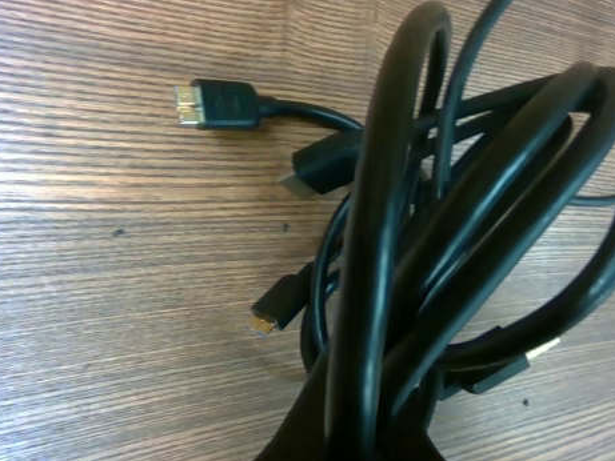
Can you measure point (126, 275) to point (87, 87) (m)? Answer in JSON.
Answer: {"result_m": 0.063}
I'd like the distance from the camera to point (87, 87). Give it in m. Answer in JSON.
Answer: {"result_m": 0.147}
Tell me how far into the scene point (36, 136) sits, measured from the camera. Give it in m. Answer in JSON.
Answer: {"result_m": 0.144}
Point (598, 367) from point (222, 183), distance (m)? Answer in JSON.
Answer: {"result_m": 0.269}
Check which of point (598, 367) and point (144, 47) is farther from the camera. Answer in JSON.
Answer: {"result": "point (598, 367)"}
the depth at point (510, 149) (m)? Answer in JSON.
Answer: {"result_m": 0.067}
